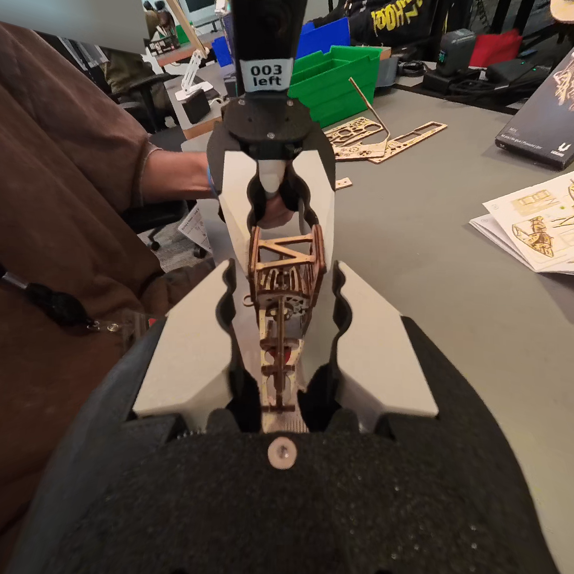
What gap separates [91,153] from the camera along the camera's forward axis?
0.302m

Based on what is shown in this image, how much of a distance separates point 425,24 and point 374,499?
1.658 m

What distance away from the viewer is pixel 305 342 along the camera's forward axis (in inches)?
9.76

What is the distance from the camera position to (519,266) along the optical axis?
0.811 ft

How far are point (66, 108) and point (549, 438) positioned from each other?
538 millimetres

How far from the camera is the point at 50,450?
163mm

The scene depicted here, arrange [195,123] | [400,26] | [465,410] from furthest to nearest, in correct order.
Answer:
[400,26] → [195,123] → [465,410]

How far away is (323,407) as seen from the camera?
204mm

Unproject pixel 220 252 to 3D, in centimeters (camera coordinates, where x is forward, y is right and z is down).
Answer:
(37.1, -10.3, -5.3)

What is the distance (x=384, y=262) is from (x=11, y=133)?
0.397 meters

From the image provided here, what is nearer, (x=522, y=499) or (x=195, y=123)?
(x=522, y=499)

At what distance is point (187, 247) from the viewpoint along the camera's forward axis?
1524mm

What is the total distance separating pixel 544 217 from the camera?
25.5cm

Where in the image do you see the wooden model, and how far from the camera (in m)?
[284,279], 0.156 m

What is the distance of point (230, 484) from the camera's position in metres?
0.045

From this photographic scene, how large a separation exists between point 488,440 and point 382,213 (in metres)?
0.334

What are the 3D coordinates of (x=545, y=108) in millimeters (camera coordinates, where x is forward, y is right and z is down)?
(317, 339, -234)

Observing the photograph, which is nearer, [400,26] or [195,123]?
[195,123]
